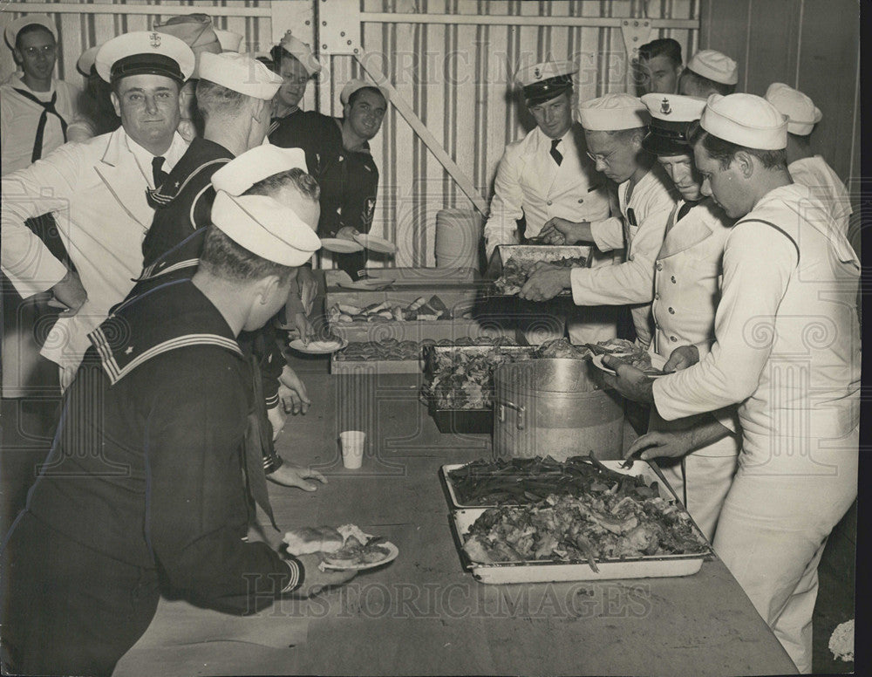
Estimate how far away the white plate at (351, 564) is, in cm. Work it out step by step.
Opposite edges: (321, 569), (396, 546)
Actual size ≈ 18.7 cm
Size in pixels = √((396 - 321)² + (569 - 546)²) = 78 px
Focal length ≈ 840 px
Distance from the camera = focal length · actual size / size in pixels = 840 · 18.7 / 78 = 201.4 cm
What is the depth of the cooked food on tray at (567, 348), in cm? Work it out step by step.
Opposite edges: (535, 352), (591, 353)
Actual size ≈ 21.4 cm
Size in pixels = √((591 - 535)² + (353 - 352)²) = 56 px
Distance from the camera = focal length · actual size / size in pixels = 840 · 21.4 / 56 = 321.0 cm
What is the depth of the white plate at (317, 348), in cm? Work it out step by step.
Opposite edges: (288, 346), (346, 346)
Actual size ≈ 23.2 cm
Size in pixels = 346 - 288 = 58 px
Distance from the camera = focal length · actual size / size in pixels = 840 · 23.2 / 58 = 336.0 cm
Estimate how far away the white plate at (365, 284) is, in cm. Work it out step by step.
Opposite edges: (336, 284), (393, 284)
Actual size ≈ 30.8 cm
Size in pixels = 393 - 336 = 57 px
Distance from the camera = focal length · actual size / size in pixels = 840 · 30.8 / 57 = 453.9 cm
